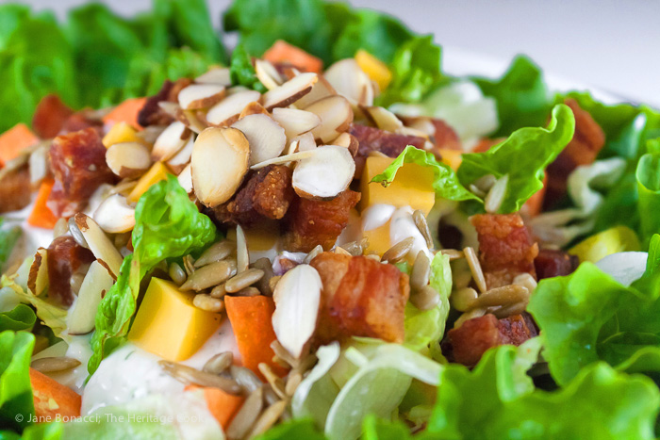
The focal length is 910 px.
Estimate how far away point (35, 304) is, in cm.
16.5
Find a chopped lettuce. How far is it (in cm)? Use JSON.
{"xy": [150, 248], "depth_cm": 15.0}
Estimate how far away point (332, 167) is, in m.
0.156
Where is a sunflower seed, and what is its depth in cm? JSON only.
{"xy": [200, 377], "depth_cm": 14.7}
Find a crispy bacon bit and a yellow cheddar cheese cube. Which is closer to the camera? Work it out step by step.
Crispy bacon bit: pixel (573, 154), depth ≈ 20.8 cm
Yellow cheddar cheese cube: pixel (172, 322), depth ≈ 15.1 cm
Depths: 15.1 < 20.8
Closer to the camera: yellow cheddar cheese cube
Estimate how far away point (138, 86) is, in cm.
23.6
